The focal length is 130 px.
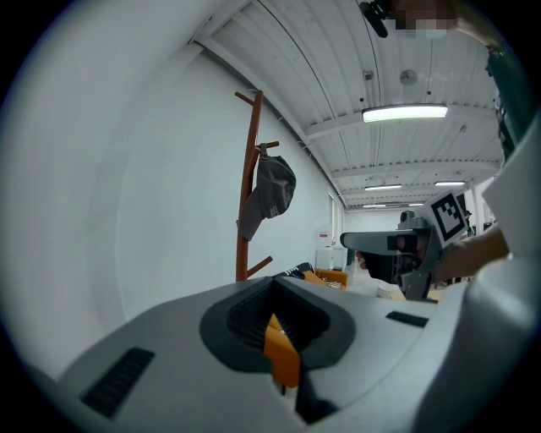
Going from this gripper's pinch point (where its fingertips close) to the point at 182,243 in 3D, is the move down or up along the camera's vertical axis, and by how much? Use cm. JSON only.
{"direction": "down", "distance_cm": 10.1}

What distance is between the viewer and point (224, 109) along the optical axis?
2.743 ft

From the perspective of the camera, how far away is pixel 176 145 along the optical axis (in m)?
0.591

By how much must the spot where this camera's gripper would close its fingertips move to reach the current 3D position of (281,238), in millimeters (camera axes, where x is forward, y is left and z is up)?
(1297, -99, -193)

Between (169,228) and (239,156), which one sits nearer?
(169,228)

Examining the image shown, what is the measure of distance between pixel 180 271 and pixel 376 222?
19.076 ft

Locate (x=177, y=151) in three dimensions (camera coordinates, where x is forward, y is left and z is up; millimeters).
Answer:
(601, 553, 383)

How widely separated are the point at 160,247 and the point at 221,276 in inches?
17.56

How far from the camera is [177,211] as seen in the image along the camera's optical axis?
0.619 m

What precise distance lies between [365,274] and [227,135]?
3.895m

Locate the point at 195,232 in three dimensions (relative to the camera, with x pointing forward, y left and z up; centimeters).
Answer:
(70.5, 45.9, -9.8)

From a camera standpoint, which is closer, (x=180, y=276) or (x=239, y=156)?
(x=180, y=276)

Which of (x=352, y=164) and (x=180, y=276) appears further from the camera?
(x=352, y=164)

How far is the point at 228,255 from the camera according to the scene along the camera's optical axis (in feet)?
2.895

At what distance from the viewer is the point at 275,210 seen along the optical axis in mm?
347

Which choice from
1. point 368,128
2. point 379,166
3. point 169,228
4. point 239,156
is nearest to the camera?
point 169,228

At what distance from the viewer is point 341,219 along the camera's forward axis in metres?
4.447

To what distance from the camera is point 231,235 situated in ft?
2.985

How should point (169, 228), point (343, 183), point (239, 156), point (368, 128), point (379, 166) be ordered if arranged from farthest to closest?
1. point (343, 183)
2. point (379, 166)
3. point (368, 128)
4. point (239, 156)
5. point (169, 228)

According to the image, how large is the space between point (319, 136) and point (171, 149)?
1.907m

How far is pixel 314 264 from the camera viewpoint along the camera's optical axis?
87.33 inches

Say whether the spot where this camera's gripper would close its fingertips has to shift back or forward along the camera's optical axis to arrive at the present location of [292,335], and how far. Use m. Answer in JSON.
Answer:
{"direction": "back", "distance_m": 0.034}

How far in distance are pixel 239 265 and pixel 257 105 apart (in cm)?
55.0

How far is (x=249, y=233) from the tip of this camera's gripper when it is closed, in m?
0.230

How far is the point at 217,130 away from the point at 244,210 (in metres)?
0.861

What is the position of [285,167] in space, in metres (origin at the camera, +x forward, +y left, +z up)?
(0.344, -0.039, 0.138)

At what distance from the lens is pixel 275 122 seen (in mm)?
1398
